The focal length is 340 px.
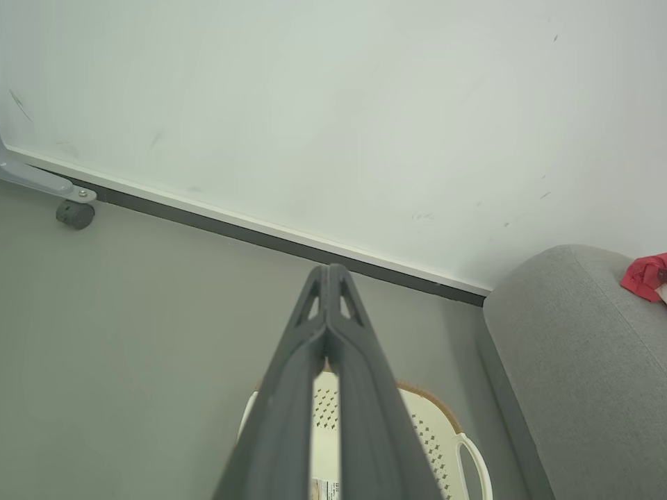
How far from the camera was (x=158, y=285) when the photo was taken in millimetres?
636

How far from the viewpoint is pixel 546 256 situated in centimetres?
65.8

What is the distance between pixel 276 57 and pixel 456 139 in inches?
14.38

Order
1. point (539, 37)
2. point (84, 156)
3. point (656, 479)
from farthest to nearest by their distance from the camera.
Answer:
point (84, 156), point (539, 37), point (656, 479)

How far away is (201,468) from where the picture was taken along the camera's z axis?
44.2cm

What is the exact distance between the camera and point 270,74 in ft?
1.954

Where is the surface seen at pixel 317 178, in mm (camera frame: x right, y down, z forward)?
(-32, -151, 710)

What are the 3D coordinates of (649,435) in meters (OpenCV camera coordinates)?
(0.400, 0.235, 0.400)

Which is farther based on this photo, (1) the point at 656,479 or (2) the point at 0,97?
(2) the point at 0,97

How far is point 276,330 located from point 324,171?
0.337 metres

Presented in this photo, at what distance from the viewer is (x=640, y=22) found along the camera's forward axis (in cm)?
54.2

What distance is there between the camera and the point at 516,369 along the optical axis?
611 millimetres

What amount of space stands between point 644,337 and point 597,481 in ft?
0.695

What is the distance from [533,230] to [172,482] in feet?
2.794

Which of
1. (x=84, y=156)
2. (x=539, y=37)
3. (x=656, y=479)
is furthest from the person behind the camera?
(x=84, y=156)

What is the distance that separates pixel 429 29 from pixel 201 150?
1.528 ft

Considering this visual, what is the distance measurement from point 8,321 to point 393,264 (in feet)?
2.445

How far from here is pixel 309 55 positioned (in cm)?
57.8

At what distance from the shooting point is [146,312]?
1.915 ft

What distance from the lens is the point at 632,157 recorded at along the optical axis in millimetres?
683

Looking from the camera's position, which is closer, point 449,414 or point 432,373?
point 449,414

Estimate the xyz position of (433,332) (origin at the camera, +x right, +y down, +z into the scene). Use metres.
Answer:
(0.242, 0.200, 0.806)

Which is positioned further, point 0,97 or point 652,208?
point 652,208
